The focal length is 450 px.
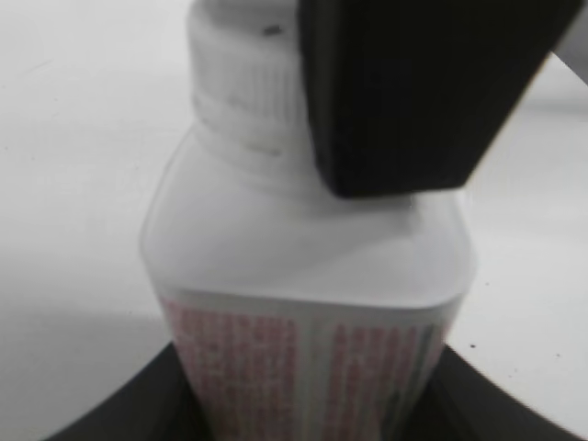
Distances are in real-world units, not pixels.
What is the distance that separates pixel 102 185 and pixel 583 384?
0.197 meters

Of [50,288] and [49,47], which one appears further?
[49,47]

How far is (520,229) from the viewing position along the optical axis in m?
0.197

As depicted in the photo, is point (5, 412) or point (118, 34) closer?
point (5, 412)

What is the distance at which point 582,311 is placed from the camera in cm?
16.5

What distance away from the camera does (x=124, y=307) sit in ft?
0.508

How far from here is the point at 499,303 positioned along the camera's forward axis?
167 mm

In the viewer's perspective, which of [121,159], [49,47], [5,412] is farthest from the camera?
[49,47]

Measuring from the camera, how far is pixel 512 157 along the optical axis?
0.238 meters

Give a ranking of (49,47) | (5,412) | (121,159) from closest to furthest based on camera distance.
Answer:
1. (5,412)
2. (121,159)
3. (49,47)

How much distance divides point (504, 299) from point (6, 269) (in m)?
0.182

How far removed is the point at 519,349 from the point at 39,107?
0.254 m

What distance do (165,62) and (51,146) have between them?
0.333 feet

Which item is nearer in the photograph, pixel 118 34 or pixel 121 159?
pixel 121 159

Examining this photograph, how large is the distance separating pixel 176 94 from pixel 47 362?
167 millimetres

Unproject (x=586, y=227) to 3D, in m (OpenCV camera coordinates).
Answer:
(0.128, 0.010, 0.200)

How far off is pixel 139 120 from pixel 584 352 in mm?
221

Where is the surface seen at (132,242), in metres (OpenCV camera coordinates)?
(-0.063, 0.014, 0.177)

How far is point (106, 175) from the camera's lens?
0.207 meters

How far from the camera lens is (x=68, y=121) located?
0.782 feet

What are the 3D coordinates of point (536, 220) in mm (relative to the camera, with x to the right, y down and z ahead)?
(107, 6, 202)

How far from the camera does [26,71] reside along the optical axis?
0.280 m

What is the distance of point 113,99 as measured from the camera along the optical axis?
25.7cm
